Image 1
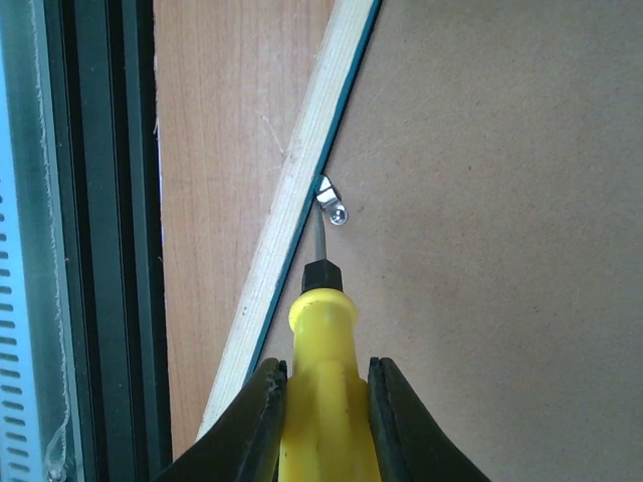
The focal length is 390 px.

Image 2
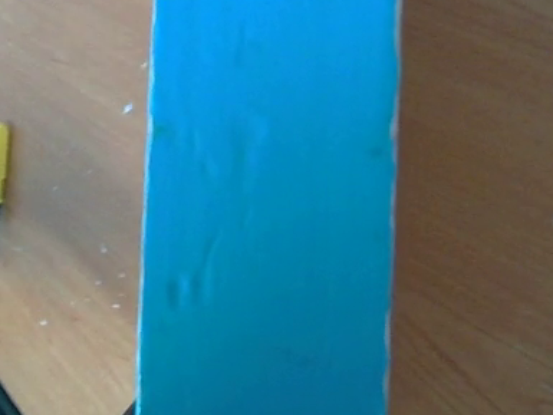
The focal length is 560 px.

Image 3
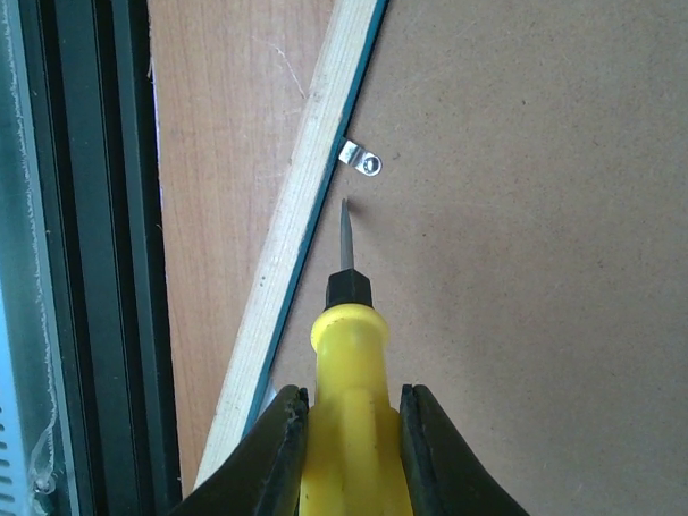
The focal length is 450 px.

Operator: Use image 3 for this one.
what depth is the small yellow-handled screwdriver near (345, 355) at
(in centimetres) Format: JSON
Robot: {"value_cm": 9.8}
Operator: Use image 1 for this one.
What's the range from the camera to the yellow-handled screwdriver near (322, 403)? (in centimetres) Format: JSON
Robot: {"value_cm": 8.4}
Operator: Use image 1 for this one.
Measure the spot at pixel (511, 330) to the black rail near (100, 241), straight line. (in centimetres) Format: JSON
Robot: {"value_cm": 21.0}
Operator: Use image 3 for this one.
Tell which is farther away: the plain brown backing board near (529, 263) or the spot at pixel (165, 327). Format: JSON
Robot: {"value": "spot at pixel (165, 327)"}
